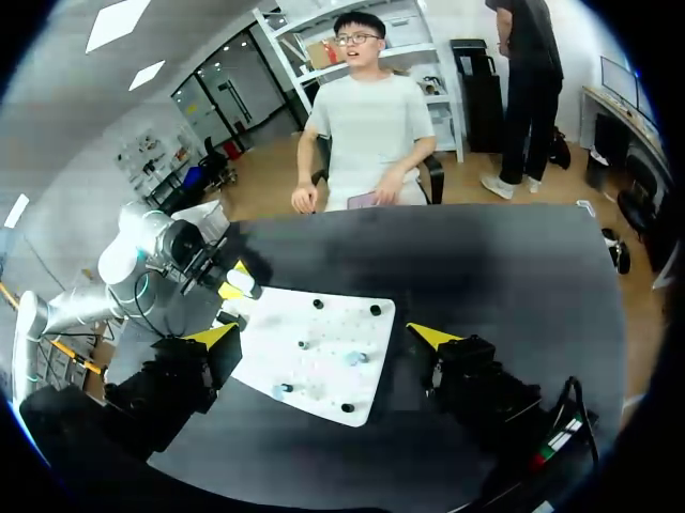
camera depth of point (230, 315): 326mm
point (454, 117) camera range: 1359mm
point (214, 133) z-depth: 4046mm
